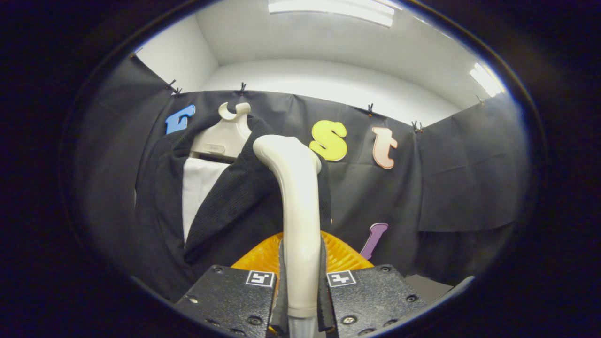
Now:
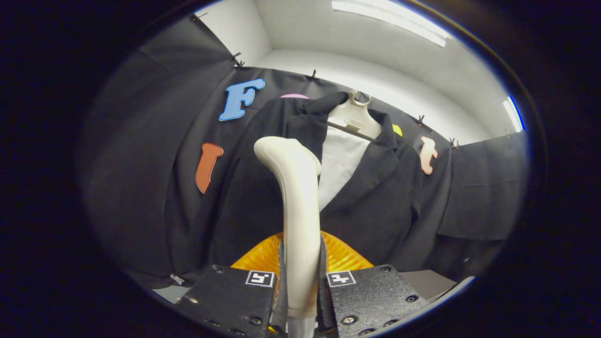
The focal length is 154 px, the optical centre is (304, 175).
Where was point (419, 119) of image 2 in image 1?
[369, 109]
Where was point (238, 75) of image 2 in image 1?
[176, 104]
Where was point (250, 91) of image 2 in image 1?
[184, 119]
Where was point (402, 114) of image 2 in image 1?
[345, 108]
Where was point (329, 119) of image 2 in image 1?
[193, 148]
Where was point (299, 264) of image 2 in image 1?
moved
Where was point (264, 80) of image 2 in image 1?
[195, 105]
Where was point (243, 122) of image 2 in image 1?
hidden
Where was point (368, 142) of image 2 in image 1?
[225, 167]
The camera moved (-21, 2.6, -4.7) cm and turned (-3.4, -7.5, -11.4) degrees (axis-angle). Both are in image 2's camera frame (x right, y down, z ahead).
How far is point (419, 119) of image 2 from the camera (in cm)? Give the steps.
Match in image 1: (369, 109)
Lens distortion: too large to triangulate
Depth by eye ≈ 79.0 cm
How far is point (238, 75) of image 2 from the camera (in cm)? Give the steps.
Match in image 1: (176, 104)
Lens distortion: too large to triangulate
Depth by eye ≈ 77.6 cm
